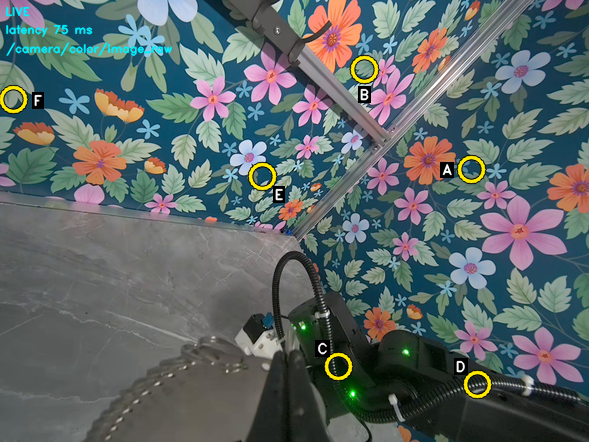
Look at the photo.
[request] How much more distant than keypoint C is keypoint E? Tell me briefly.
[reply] 14.7in behind.
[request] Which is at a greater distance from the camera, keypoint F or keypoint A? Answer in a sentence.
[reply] Keypoint A is the farther one.
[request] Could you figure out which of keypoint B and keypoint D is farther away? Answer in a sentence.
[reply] Keypoint B is more distant.
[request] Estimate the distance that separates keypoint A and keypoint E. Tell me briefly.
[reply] Around 20.0in.
